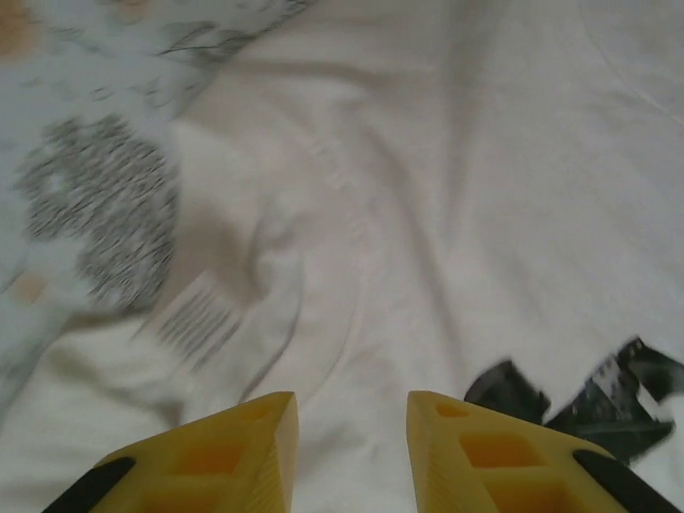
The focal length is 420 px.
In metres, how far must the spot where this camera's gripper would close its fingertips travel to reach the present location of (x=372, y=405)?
0.106

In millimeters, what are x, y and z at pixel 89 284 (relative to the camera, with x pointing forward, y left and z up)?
(167, 104, -11)

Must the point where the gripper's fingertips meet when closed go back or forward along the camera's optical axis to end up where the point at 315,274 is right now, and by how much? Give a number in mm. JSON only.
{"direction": "forward", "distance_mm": 83}

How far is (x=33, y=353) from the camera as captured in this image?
0.559 feet

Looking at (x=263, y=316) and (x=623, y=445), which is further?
(x=623, y=445)

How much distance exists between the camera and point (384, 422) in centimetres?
19.6

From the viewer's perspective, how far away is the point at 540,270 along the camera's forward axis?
188 mm

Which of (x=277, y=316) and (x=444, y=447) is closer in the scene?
(x=444, y=447)

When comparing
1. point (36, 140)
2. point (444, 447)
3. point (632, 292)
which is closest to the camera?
point (444, 447)

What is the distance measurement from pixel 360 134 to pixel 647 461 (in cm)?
22.8

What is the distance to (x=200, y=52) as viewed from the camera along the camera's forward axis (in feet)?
0.501

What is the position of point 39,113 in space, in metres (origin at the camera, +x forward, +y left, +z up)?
(0.151, 0.112, 0.053)

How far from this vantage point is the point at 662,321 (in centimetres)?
20.2

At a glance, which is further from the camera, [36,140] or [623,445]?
[623,445]

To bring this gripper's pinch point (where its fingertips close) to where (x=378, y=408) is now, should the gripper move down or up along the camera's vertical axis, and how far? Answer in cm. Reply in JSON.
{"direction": "down", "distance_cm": 3.6}

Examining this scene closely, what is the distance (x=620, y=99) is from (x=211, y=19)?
0.169m

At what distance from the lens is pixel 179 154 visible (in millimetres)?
160

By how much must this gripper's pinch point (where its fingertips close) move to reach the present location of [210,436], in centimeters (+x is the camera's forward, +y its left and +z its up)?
(-2.3, 2.5, 0.4)

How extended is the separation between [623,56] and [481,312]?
0.402ft

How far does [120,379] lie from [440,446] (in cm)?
15.9

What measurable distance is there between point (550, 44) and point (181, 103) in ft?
0.485

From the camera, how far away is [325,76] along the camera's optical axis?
15.9cm

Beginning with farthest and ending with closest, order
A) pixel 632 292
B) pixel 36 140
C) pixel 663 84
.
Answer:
pixel 632 292 → pixel 663 84 → pixel 36 140

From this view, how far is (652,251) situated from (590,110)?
0.242 ft

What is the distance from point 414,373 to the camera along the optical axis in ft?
0.631

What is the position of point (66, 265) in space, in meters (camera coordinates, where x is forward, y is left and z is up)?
(0.164, 0.111, -0.003)

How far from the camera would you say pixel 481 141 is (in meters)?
0.172
